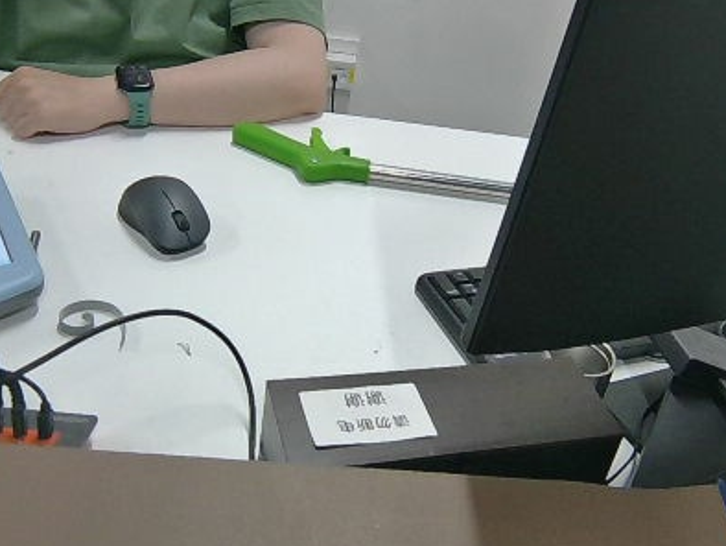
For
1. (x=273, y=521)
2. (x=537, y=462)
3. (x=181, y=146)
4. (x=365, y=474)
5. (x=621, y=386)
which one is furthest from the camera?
(x=181, y=146)

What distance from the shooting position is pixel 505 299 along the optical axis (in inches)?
18.69

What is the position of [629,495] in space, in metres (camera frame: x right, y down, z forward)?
(0.146, 0.122, 0.463)

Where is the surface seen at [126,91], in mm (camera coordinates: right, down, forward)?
(-256, -196, 933)

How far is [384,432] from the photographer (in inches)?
20.91

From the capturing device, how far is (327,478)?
446 mm

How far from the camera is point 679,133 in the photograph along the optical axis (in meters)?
0.436

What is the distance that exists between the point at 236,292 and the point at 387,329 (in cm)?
13.5

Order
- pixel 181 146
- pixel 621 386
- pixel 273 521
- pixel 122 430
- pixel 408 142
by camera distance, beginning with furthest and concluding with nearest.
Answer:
pixel 408 142, pixel 181 146, pixel 621 386, pixel 122 430, pixel 273 521

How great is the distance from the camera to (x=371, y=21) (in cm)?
224.4

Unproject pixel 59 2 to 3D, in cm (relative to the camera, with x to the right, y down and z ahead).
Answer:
(-36.7, -32.7, 104.7)

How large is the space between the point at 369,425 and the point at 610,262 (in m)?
0.178

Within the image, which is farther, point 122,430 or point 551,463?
point 122,430

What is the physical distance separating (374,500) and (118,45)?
2.626 ft

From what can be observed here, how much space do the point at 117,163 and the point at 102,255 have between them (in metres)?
0.172

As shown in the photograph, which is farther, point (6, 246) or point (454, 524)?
point (6, 246)

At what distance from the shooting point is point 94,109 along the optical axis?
920mm

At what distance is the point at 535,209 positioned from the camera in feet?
1.435

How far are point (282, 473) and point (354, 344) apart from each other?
26.9 centimetres

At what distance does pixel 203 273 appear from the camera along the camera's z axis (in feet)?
2.489

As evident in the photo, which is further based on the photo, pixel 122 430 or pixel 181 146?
pixel 181 146

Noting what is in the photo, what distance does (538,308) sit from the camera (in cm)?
48.9

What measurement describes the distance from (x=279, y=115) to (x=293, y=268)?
29.1cm
